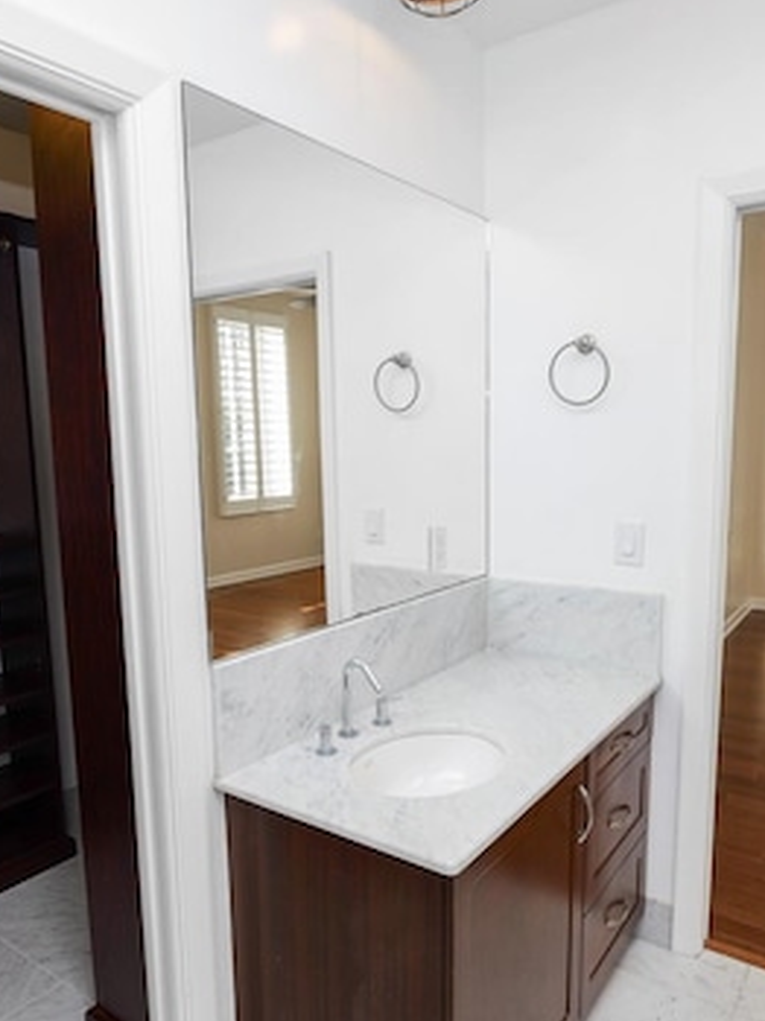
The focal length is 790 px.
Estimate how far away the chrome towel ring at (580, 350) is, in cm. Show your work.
Edge pixels: (580, 334), (579, 408)
True size ≈ 21.2 cm
Size in pixels = √((580 − 579)² + (408 − 334)²) = 74 px
Distance from the camera = focal length × true size / size in pixels = 790 × 21.2 / 74 = 226.3 cm
